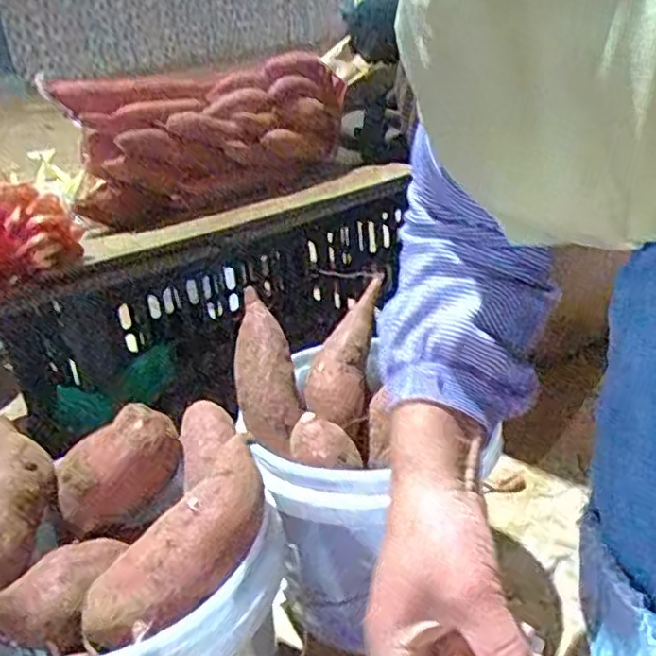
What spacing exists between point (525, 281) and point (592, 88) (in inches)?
7.34

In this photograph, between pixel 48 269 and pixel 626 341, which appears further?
pixel 48 269

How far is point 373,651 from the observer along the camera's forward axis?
1.038 feet

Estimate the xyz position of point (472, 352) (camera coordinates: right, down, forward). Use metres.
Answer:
(0.076, 0.013, 0.358)

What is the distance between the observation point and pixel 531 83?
22.3 cm

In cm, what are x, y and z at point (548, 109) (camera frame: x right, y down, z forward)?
(7.2, -7.1, 22.2)

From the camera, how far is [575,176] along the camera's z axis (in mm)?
228

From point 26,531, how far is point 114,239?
1.122ft

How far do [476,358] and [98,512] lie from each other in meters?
0.261

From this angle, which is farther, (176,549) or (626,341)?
(176,549)

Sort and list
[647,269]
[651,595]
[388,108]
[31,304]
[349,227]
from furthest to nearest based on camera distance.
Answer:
1. [388,108]
2. [349,227]
3. [31,304]
4. [651,595]
5. [647,269]

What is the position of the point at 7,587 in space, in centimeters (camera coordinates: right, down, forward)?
(-19.3, 15.6, 40.7)

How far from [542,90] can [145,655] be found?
322 millimetres

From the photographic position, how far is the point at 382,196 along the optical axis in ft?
2.719

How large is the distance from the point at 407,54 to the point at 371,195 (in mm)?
529

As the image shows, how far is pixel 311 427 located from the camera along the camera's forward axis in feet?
1.626

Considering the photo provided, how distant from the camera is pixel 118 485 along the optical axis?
0.438 metres

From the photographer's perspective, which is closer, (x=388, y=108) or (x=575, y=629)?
(x=575, y=629)

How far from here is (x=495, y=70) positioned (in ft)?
0.770

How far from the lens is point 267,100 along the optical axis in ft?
2.603

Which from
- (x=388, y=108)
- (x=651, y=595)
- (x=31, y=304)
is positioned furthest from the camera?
(x=388, y=108)

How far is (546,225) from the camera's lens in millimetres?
254

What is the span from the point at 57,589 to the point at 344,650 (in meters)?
0.247
